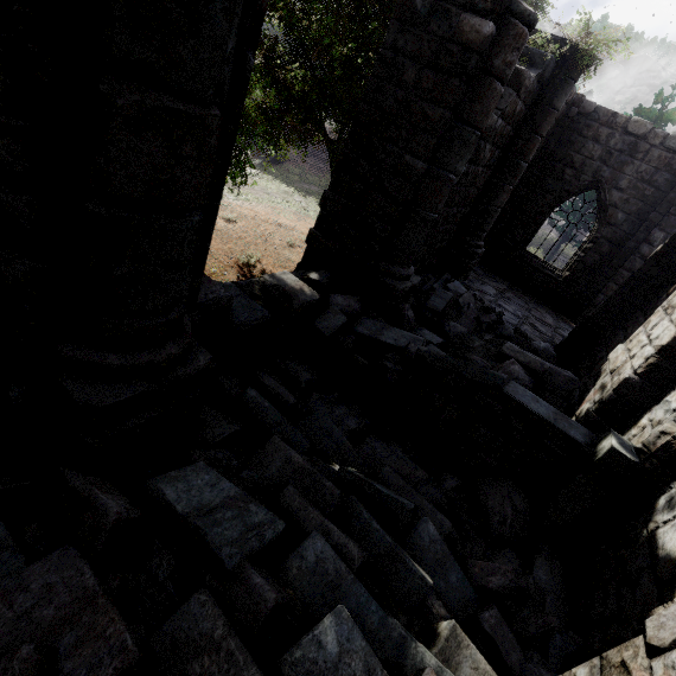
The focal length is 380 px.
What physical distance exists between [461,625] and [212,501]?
225 cm

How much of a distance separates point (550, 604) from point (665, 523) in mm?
1348

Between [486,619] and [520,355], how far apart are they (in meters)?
4.50

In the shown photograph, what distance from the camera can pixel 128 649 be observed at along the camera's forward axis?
1788 mm

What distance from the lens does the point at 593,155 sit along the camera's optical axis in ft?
39.7

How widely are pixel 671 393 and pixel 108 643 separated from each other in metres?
5.42

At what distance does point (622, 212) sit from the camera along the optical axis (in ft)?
39.7

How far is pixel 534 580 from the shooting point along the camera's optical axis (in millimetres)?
3959

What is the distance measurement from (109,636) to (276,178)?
1753cm

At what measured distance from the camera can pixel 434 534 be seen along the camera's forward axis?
335cm

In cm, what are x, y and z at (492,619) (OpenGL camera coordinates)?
(124, -226, -304)

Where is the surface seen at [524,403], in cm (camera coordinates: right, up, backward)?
(213, -75, -428)

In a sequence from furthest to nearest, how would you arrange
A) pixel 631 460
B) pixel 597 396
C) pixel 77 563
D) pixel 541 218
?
pixel 541 218
pixel 597 396
pixel 631 460
pixel 77 563

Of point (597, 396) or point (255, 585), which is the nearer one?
point (255, 585)

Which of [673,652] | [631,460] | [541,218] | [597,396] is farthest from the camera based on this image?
[541,218]

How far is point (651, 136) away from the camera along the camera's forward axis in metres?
11.2

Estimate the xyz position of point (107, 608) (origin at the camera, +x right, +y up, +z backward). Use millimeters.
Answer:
(-1153, -1356, -1950)

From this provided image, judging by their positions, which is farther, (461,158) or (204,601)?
(461,158)

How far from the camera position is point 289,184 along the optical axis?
674 inches

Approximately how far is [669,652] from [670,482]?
2.52 meters

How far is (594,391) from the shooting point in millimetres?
5304

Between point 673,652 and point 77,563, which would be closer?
point 673,652

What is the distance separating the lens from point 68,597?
6.59 ft
